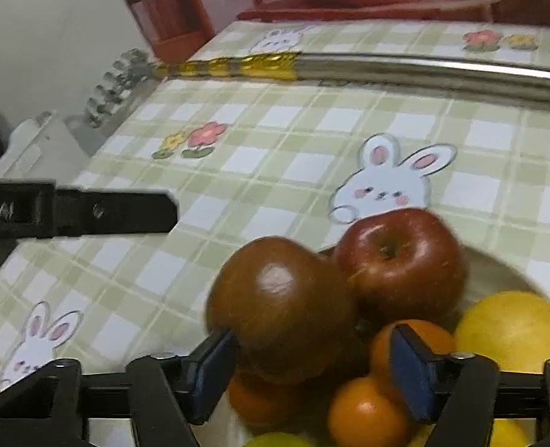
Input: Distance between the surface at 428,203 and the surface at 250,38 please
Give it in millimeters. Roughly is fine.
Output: 415
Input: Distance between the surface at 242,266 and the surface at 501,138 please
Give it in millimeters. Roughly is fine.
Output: 234
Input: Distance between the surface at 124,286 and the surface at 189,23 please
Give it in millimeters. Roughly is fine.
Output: 679
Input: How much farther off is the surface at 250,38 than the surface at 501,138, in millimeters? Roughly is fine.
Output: 291
